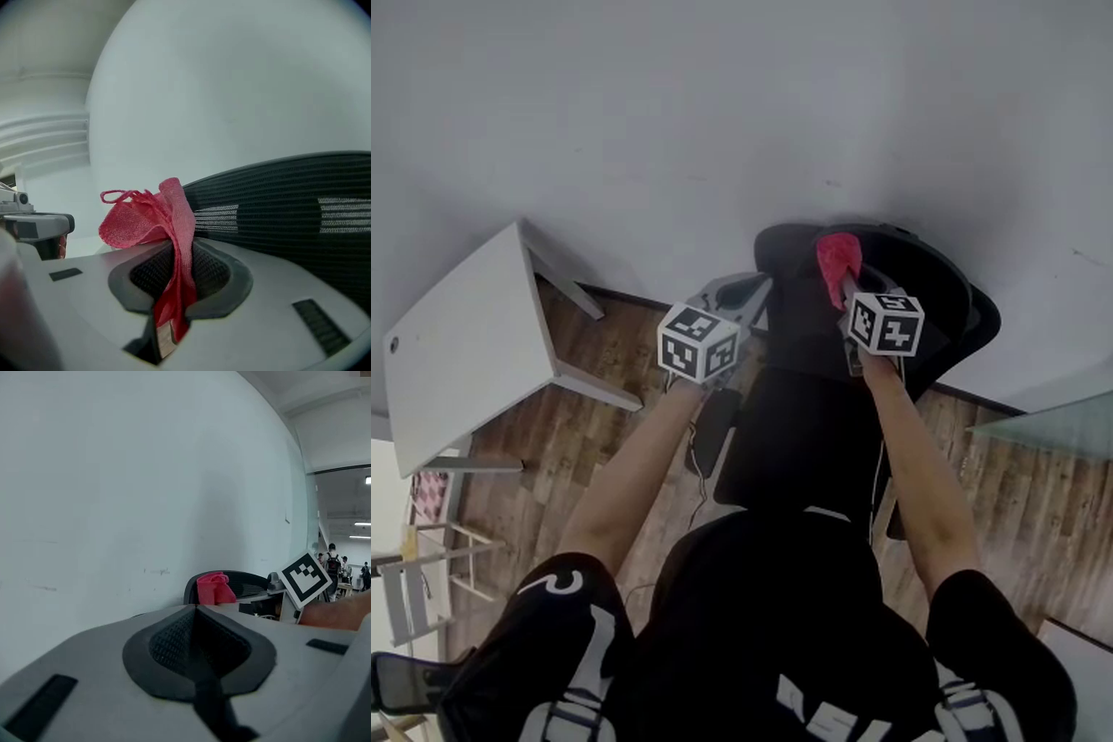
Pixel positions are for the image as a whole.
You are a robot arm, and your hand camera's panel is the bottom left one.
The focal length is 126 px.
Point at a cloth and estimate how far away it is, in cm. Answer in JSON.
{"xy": [214, 587], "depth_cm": 21.4}
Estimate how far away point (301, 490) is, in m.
0.951
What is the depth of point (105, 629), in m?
0.060
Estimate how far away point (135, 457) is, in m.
0.271
